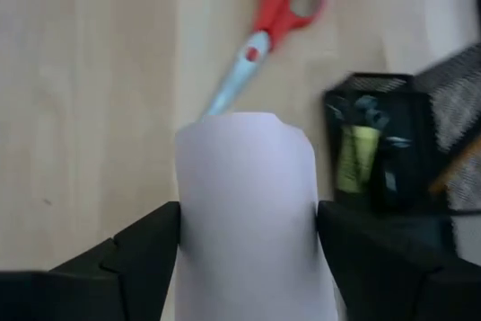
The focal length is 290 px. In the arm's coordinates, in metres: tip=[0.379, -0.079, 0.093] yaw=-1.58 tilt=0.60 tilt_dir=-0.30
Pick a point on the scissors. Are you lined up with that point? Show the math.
Scissors: at (284, 14)
Where the gripper would land, going straight down: (247, 213)
Error right in the image ≈ 0.059 m
Error up in the image ≈ 0.162 m
Image right, in the arm's axes = (cos(yaw), sin(yaw)) = (cos(-1.58), sin(-1.58)) = (-0.009, -1.000)
Image up, in the arm's axes = (-sin(yaw), cos(yaw)) = (1.000, -0.009)
Move = error right * image right + error up * image up = 0.059 * (-0.009, -1.000) + 0.162 * (1.000, -0.009) = (0.161, -0.060) m
Goal = tip + move = (0.379, -0.079) + (0.161, -0.060) = (0.540, -0.139) m
Length of the move = sqrt(0.161^2 + (-0.060)^2) = 0.172 m
Lined up (within 0.02 m)? 0.172 >= 0.02, so no
